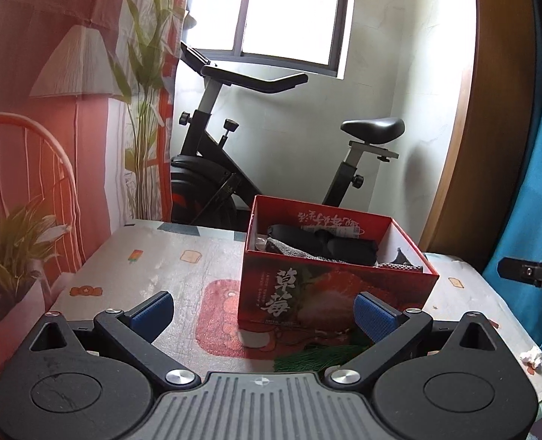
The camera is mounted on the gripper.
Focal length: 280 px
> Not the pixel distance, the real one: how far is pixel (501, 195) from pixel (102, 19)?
1.178 m
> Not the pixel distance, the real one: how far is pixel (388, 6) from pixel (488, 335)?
1.509 m
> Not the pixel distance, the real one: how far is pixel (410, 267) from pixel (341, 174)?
0.698 m
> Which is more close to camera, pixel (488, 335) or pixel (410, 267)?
Pixel (488, 335)
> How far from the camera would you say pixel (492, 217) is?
0.750 m
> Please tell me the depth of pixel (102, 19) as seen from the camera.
0.333 m
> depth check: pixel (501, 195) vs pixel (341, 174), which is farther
Pixel (341, 174)
